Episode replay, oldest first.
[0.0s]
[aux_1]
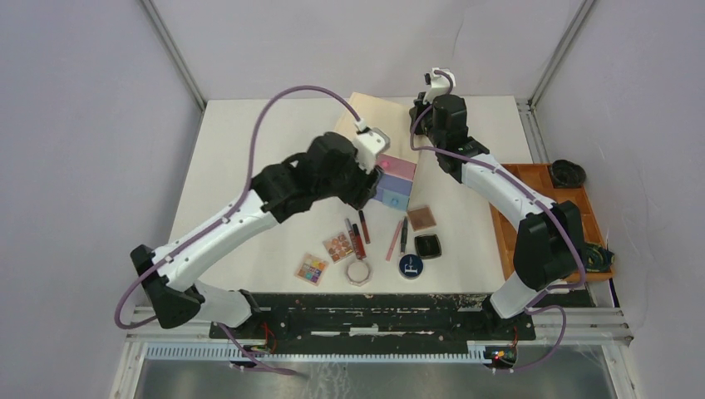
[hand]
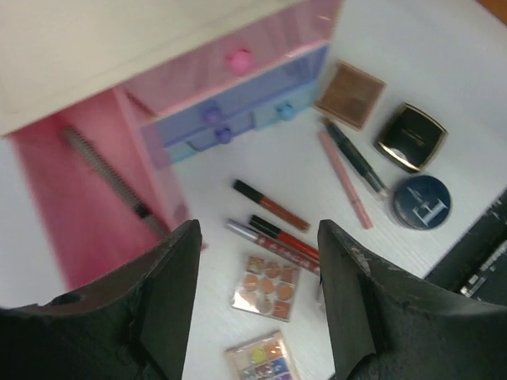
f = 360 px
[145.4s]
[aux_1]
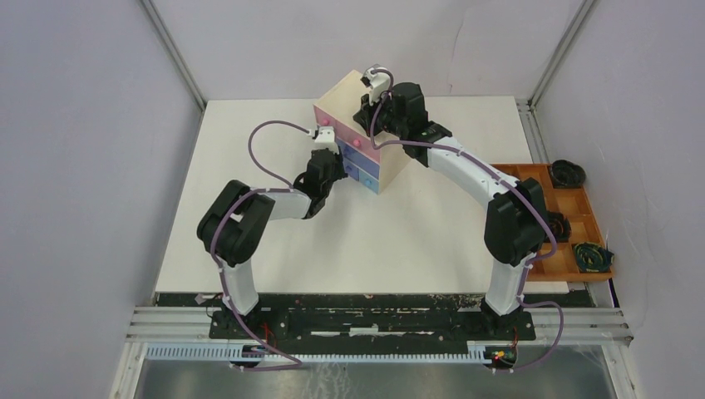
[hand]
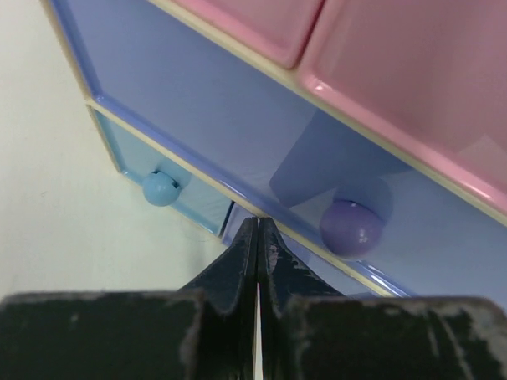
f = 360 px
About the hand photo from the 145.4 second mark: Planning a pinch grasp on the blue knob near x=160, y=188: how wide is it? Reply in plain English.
2.0 cm or so.
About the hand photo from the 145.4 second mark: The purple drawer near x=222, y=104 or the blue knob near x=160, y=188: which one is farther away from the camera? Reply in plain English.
My answer is the blue knob.
